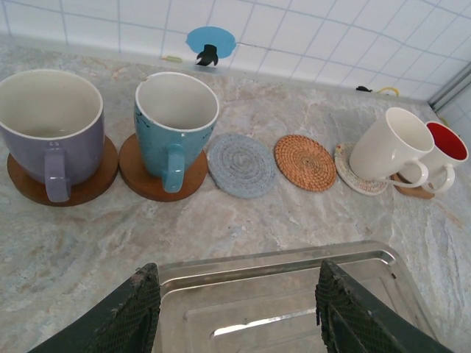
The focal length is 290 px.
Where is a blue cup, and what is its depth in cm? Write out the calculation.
Location: (174, 121)
Endpoints: (145, 163), (193, 77)
Apparent size = sqrt((193 - 145)^2 + (163 - 77)^2) = 98 px
True size: about 10.7 cm
Depth = focal length * true size / apparent size = 290 * 10.7 / 98 = 31.7 cm
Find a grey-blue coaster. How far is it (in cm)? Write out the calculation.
Location: (242, 164)
Endpoints: (208, 159), (275, 173)
Apparent size = sqrt((275 - 208)^2 + (173 - 159)^2) = 68 px
True size: about 10.0 cm
Depth = focal length * true size / apparent size = 290 * 10.0 / 68 = 42.6 cm
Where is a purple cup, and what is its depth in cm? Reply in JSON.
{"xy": [51, 129], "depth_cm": 31.9}
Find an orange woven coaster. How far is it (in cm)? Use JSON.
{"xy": [305, 162], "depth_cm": 45.2}
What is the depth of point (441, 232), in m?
0.471
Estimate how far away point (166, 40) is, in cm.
49.5
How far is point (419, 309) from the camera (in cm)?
36.9
